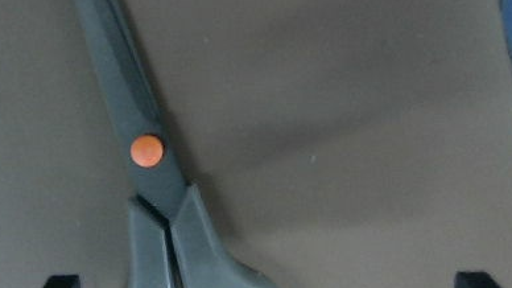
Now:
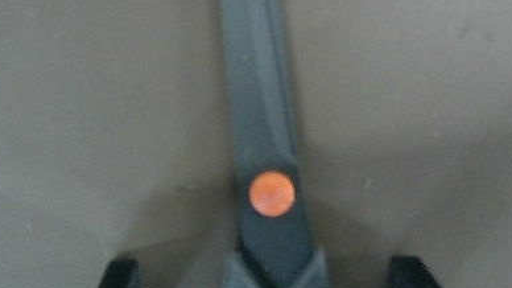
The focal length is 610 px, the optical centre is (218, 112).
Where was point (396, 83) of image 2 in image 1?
[319, 83]
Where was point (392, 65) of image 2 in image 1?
[314, 71]
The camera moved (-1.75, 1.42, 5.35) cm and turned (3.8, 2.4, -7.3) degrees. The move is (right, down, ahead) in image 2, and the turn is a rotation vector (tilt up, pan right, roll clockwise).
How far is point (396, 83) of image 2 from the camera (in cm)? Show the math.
In image 1: (319, 83)
Lens distortion: small
With the camera's turn undone = (319, 83) rotated by (-3.8, -2.4, 7.3) degrees = (293, 135)
Shift in x = 293 - 396 = -103 px
Pixels from centre = 293 - 218 = 75 px
Depth = (focal length * move right - pixels from centre * move ahead) / shift = (610 * (-1.75) - 75 * 5.35) / (-103) = (-1067.5 - 401.25) / (-103) = -1468.75 / (-103) = 14.3 cm
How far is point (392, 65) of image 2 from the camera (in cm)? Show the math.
In image 1: (314, 71)
Lens distortion: small
With the camera's turn undone = (314, 71) rotated by (-3.8, -2.4, 7.3) degrees = (290, 122)
Shift in x = 290 - 392 = -102 px
Pixels from centre = 290 - 218 = 72 px
Depth = (focal length * move right - pixels from centre * move ahead) / shift = (610 * (-1.75) - 72 * 5.35) / (-102) = (-1067.5 - 385.2) / (-102) = -1452.7 / (-102) = 14.2 cm
